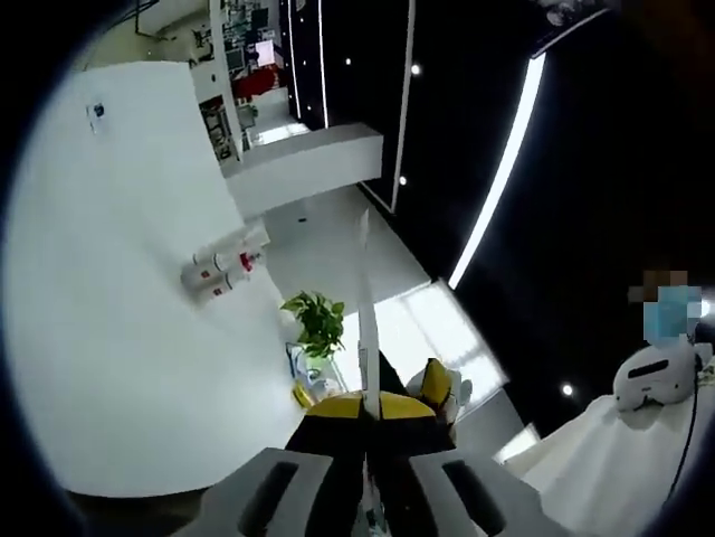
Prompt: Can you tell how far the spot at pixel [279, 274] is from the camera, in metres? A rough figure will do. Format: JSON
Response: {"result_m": 3.0}

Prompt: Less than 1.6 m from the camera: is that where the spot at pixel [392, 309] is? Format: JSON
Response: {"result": false}

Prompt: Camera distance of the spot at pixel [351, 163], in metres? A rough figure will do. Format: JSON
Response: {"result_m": 2.8}

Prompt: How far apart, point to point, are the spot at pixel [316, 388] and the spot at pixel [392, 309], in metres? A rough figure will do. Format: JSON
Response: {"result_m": 1.9}

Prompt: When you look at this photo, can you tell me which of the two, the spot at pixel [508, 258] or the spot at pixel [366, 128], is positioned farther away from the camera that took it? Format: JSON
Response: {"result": "spot at pixel [366, 128]"}

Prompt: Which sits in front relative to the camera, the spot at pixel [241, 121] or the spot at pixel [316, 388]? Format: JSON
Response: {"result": "spot at pixel [316, 388]"}

